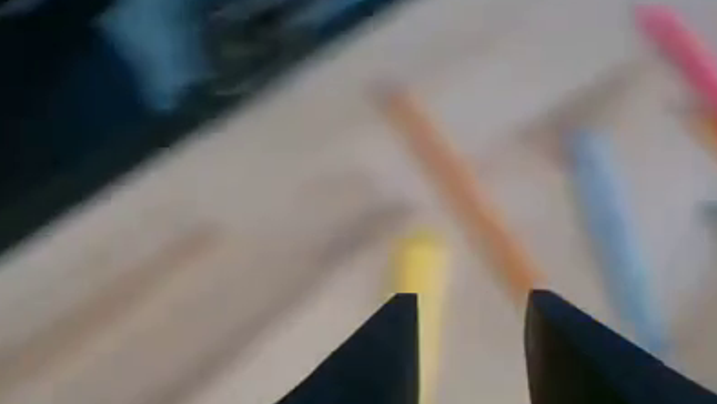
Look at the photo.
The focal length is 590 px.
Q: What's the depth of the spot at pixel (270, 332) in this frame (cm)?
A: Close to 24 cm.
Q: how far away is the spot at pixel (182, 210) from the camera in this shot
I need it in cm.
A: Maybe 27 cm.
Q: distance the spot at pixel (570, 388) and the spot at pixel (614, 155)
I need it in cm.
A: 25 cm
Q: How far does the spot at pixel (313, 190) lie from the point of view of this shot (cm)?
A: 27 cm or so.
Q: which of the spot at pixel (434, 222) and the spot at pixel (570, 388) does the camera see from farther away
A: The spot at pixel (434, 222), I'd say.
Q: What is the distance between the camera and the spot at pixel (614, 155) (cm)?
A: It's 30 cm away.
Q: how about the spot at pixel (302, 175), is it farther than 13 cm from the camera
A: yes
